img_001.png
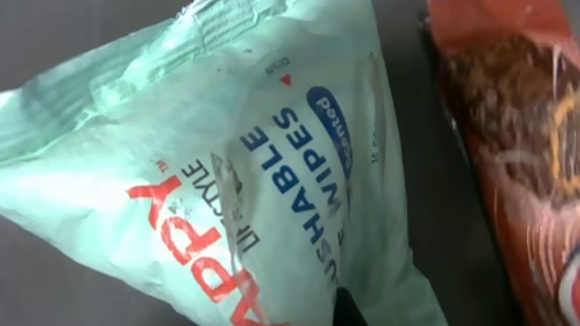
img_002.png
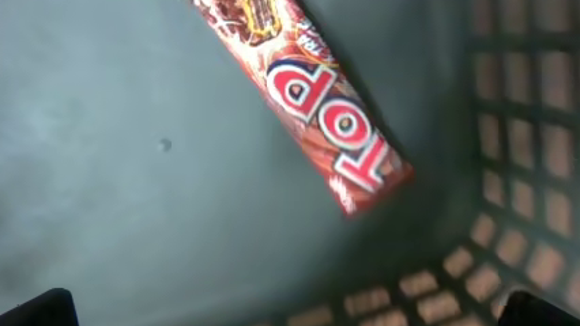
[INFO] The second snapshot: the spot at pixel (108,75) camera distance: 230 mm
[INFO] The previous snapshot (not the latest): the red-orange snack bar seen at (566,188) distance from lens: 124 mm
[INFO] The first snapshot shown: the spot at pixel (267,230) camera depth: 77 mm
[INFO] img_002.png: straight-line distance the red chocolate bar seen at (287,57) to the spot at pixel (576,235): 168 mm
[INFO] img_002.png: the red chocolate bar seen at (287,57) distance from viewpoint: 231 mm
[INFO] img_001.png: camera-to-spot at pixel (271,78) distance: 88 mm
